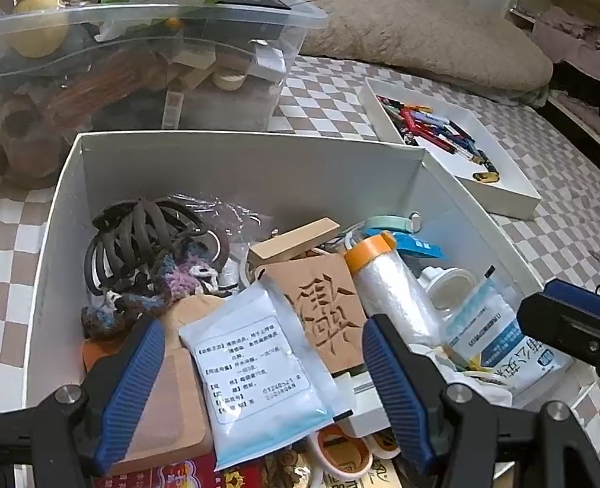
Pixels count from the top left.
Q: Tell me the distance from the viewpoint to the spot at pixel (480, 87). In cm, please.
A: about 98 cm
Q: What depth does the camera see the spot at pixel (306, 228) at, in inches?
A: about 12 in
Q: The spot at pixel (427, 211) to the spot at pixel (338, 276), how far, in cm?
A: about 15 cm
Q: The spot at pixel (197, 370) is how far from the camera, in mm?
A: about 181 mm
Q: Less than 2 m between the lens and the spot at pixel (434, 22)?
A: yes
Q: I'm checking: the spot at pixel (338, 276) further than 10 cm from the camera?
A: yes
